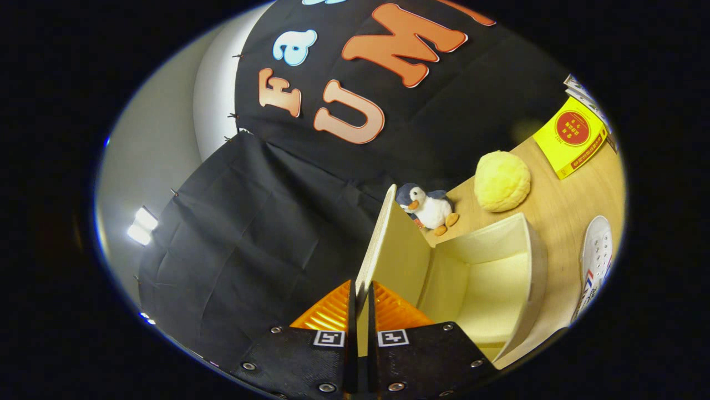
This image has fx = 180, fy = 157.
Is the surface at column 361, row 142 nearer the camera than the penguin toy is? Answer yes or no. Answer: No
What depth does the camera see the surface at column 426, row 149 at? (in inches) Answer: About 24.8 in
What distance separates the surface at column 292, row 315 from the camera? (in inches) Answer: About 26.4 in
